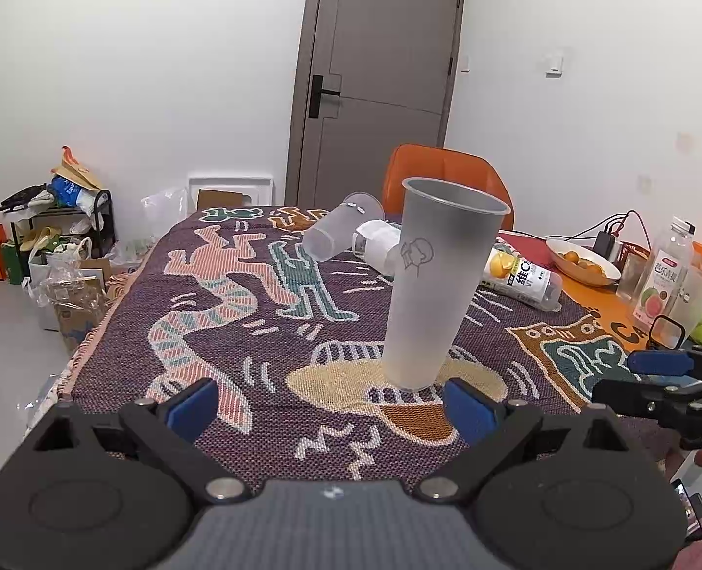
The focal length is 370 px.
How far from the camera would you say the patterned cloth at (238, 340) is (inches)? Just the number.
13.4
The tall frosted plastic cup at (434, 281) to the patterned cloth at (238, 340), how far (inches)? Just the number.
7.7
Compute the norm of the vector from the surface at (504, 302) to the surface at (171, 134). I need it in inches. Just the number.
68.2
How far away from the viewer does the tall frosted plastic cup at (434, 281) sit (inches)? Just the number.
10.2
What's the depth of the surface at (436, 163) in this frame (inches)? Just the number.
41.8
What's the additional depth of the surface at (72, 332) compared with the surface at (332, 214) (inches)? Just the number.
19.6
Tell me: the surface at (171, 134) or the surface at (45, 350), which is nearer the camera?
surface at (45, 350)
